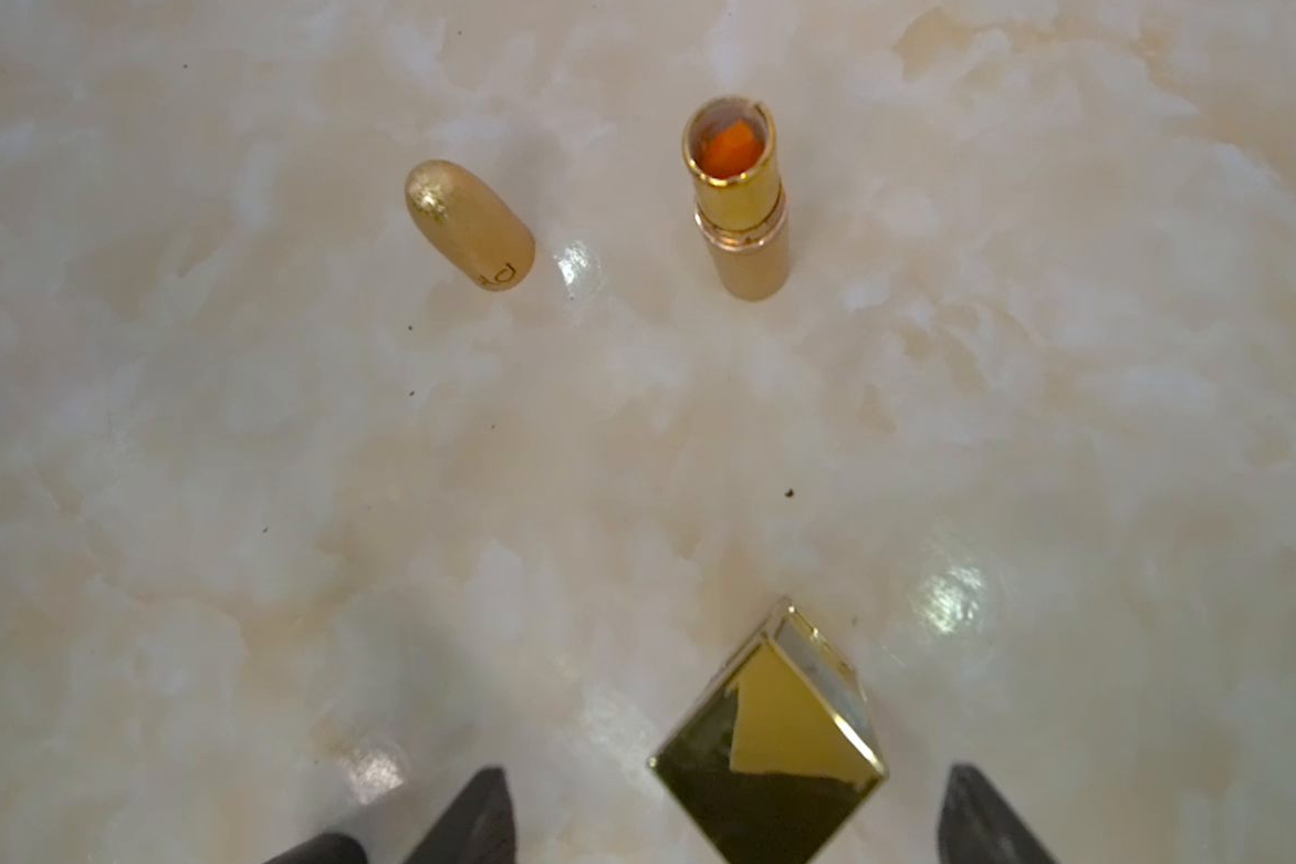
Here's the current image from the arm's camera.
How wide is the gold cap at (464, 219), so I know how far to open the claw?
0.018 m

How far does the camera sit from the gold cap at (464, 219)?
It's roughly 0.163 m from the lens.

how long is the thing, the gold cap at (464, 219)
Looks like 0.036 m.

